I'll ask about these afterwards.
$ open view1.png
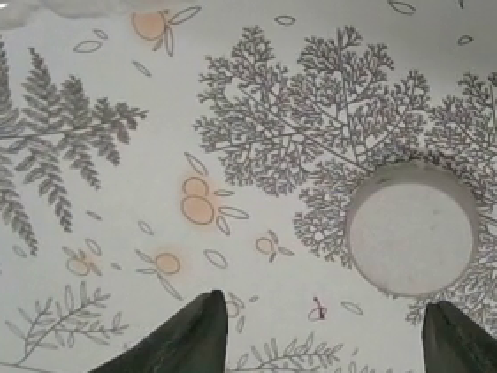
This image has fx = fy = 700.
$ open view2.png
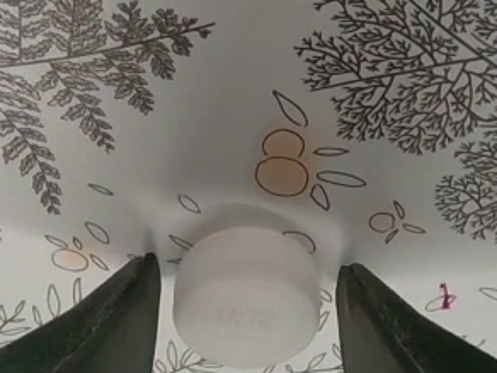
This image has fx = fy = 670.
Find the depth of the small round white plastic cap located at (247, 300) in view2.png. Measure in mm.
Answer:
139 mm.
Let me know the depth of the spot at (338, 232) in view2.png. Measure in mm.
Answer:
Somewhere near 144 mm.
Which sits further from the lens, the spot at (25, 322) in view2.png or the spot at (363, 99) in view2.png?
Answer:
The spot at (25, 322) in view2.png, by depth.
